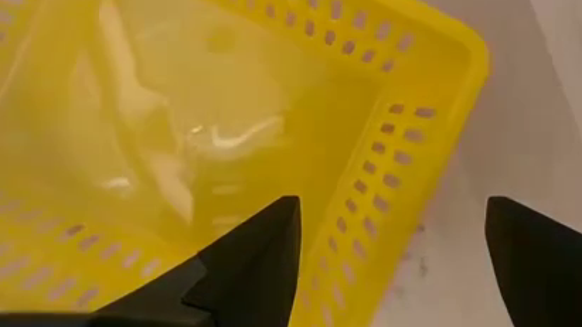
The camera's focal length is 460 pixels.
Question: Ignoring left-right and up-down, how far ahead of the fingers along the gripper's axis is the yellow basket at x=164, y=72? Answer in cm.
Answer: 6.0

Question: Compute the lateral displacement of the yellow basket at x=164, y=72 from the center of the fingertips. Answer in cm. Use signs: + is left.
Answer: +7.5

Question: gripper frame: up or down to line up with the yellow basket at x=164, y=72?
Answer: up

